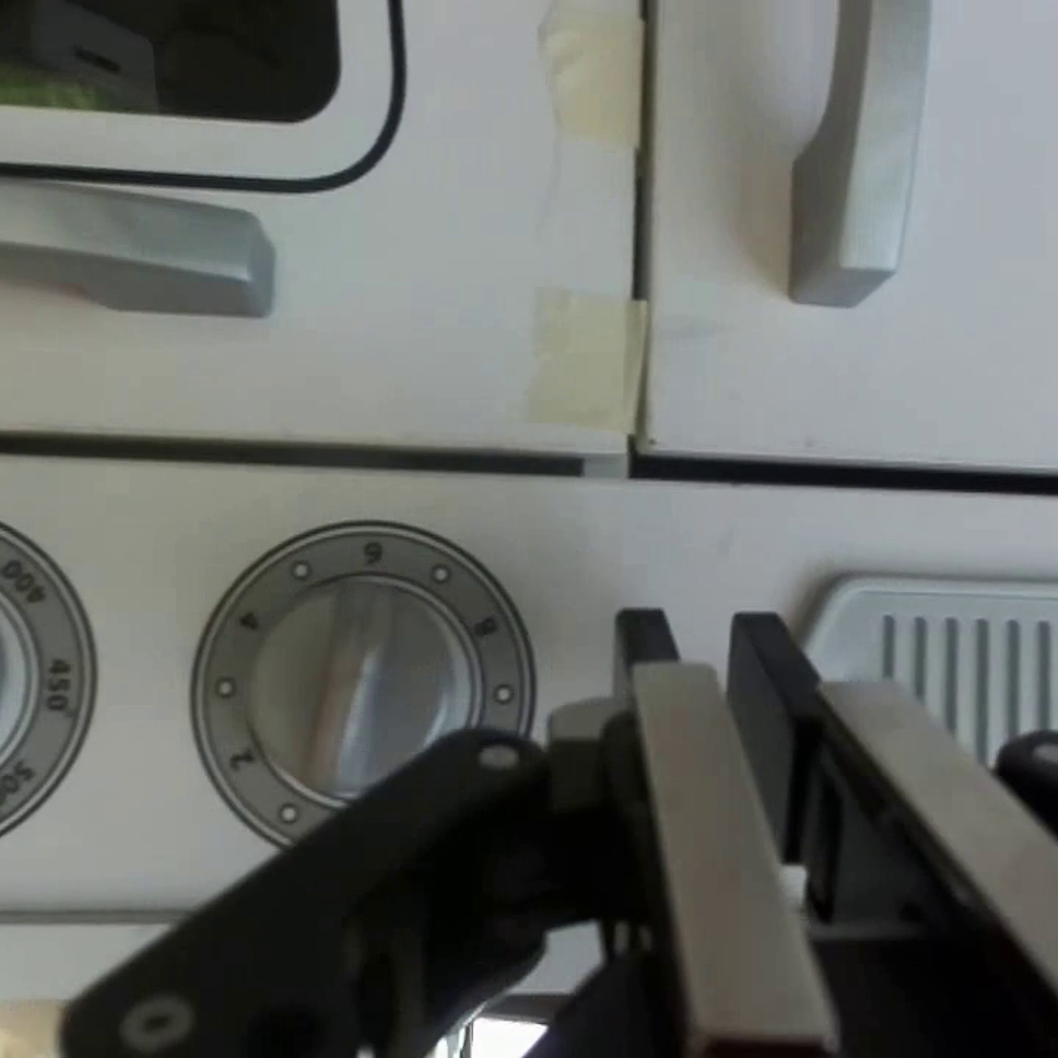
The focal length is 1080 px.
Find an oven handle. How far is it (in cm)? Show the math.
Pixel: (854, 171)
Opposite edges: (809, 144), (914, 158)
Span in the image = sqrt((914 - 809)^2 + (158 - 144)^2) = 106 px
Physical span ≈ 1.8 cm
Distance from the camera = focal length * physical span / span in the image = 1080 * 1.8 / 106 = 18.3 cm
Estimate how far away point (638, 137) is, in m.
0.19
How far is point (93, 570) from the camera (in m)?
0.18
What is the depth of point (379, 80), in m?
0.18
